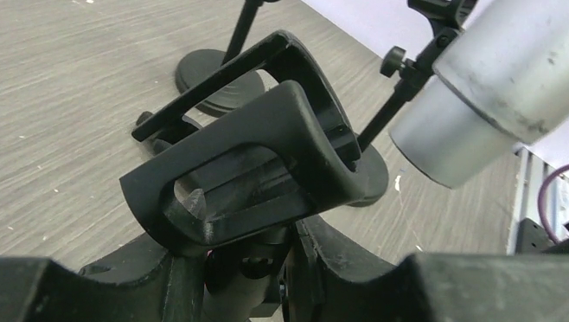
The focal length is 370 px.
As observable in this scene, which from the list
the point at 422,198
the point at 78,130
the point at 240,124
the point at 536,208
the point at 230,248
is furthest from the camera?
the point at 536,208

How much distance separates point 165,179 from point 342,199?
38 millimetres

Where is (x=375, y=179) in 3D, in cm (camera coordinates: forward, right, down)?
(43.9, 10.3, 2.1)

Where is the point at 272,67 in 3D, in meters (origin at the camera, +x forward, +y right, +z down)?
(0.091, -0.003, -0.023)

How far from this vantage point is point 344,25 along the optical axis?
73.7 centimetres

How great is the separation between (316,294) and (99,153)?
301 mm

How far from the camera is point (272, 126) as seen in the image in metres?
0.07

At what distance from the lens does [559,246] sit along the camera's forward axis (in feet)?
1.42

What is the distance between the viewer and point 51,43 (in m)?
0.38

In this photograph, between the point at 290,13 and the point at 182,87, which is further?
the point at 290,13

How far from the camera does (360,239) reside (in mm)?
391

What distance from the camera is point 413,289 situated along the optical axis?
0.133 feet

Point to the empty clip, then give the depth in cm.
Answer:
(249,161), 8.7 cm

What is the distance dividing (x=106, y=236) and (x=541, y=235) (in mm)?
533

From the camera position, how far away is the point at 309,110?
0.247ft

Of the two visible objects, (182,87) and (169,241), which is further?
(182,87)

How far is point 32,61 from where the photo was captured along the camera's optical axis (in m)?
0.36

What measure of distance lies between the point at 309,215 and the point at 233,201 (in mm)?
19
